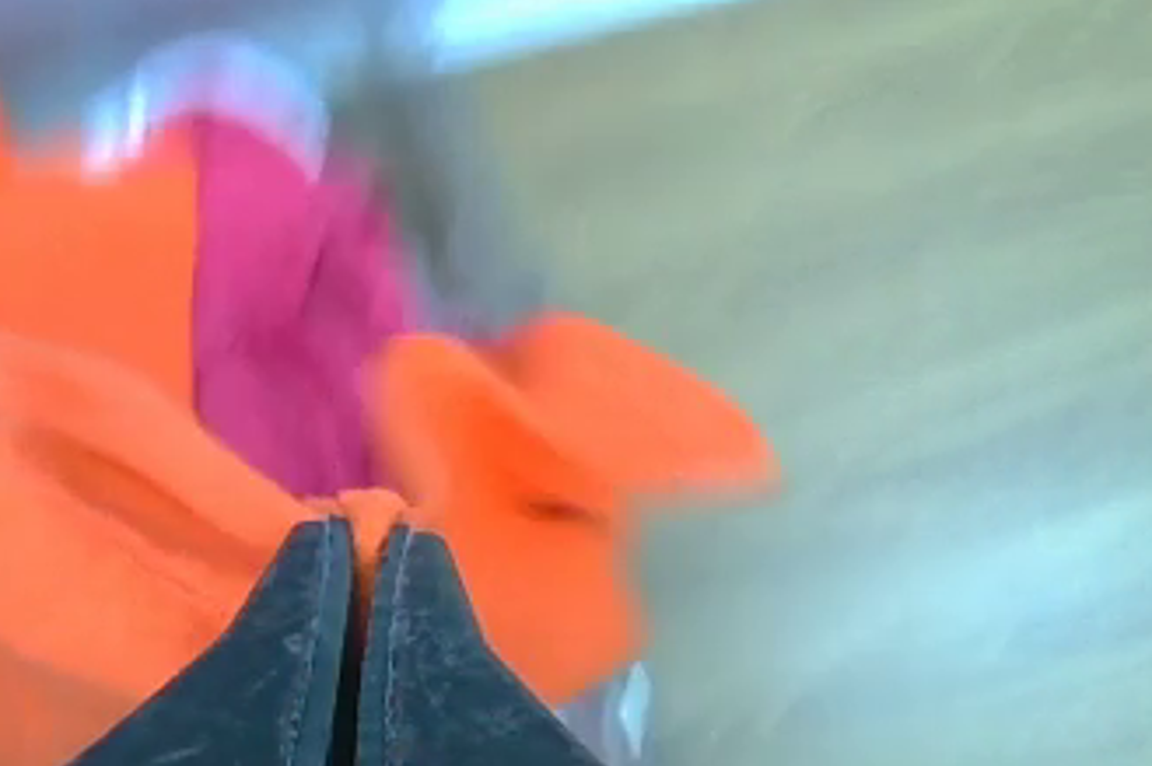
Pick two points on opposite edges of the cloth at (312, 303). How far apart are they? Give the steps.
Actual size ~ 8.8 cm
Edges: (193, 309), (413, 298)
Size in pixels = sqrt((413 - 193)**2 + (309 - 298)**2) = 220 px
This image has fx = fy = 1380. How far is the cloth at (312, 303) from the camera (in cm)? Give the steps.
Distance = focal length * actual size / size in pixels = 1380 * 8.8 / 220 = 55.2 cm
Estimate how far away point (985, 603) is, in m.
0.558
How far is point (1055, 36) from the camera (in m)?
0.653
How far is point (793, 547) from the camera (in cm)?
56.8
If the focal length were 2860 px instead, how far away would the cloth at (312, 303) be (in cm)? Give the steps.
Distance = focal length * actual size / size in pixels = 2860 * 8.8 / 220 = 114.4 cm
